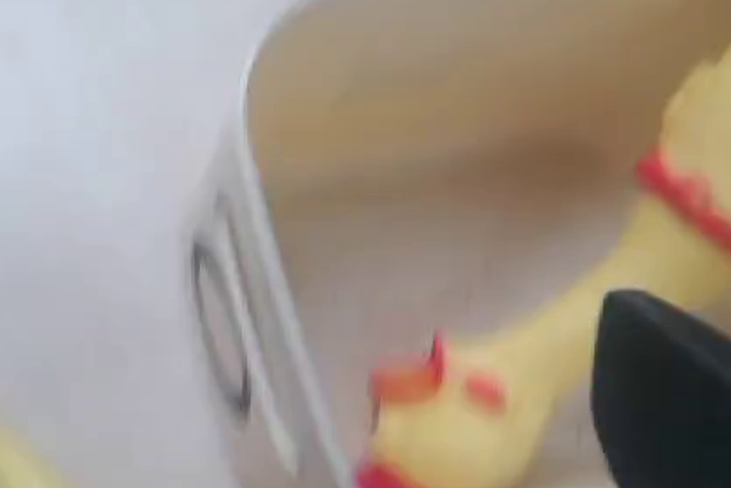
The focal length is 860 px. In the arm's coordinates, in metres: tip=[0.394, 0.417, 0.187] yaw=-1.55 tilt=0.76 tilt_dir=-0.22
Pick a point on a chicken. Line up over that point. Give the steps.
Chicken: pixel (721, 216)
Spot straight below the gripper: (114, 437)
Error right in the image ≈ 0.176 m
Error up in the image ≈ 0.065 m
Image right, in the arm's axes = (cos(yaw), sin(yaw)) = (cos(-1.55), sin(-1.55)) = (0.021, -1.000)
Image up, in the arm's axes = (-sin(yaw), cos(yaw)) = (1.000, 0.021)
Move = error right × image right + error up × image up = 0.176 × (0.021, -1.000) + 0.065 × (1.000, 0.021) = (0.069, -0.175) m
Goal = tip + move = (0.394, 0.417) + (0.069, -0.175) = (0.463, 0.242) m
Distance to move = √(0.069² + (-0.175)²) = 0.188 m
Lined up already (within 0.02 m)? 0.188 ≥ 0.02, so no
